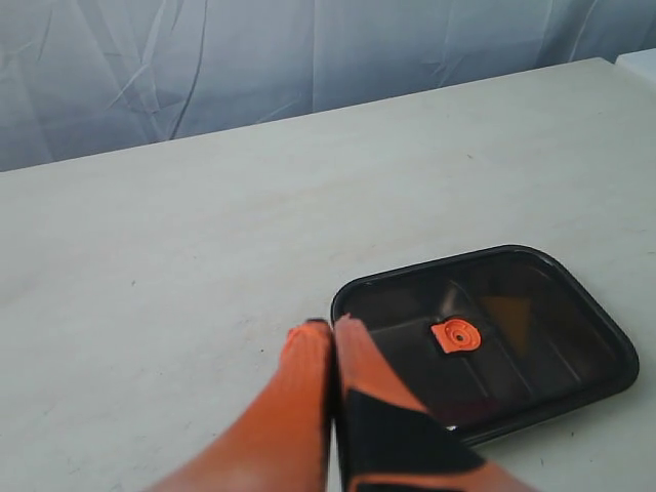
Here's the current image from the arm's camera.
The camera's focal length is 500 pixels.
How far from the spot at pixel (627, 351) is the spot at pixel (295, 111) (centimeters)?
59.9
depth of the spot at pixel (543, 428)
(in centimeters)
40.9
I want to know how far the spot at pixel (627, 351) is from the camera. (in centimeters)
39.4
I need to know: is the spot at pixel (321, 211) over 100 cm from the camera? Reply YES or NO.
NO.
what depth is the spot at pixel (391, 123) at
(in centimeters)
74.6
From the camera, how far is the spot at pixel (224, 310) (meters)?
0.480
